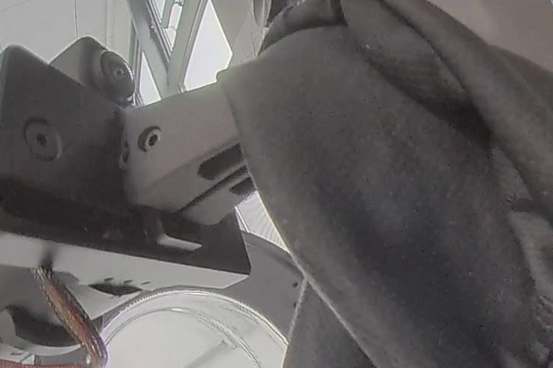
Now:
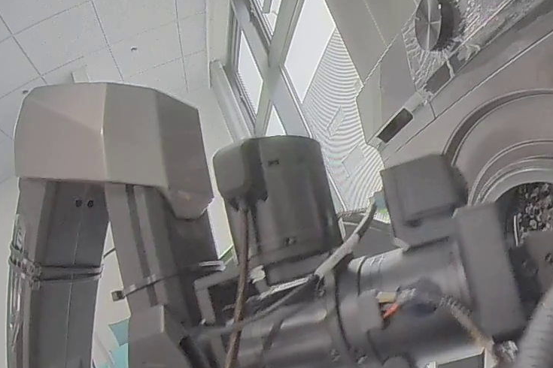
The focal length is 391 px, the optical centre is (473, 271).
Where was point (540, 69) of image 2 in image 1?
hidden
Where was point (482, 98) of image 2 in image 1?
hidden
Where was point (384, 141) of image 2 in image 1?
hidden
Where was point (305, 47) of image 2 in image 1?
[203, 63]
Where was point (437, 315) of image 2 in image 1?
moved
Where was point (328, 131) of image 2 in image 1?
hidden
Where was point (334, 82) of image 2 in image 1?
hidden
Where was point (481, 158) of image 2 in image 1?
hidden
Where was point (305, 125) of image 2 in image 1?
hidden
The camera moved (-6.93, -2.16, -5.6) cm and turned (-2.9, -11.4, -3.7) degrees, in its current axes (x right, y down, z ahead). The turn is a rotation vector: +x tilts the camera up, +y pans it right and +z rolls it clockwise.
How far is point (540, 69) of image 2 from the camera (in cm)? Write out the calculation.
In image 1: hidden, so can't triangulate
Depth by eye ≈ 30.7 cm
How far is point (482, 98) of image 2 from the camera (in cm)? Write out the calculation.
In image 1: hidden, so can't triangulate
Depth by eye ≈ 37.8 cm
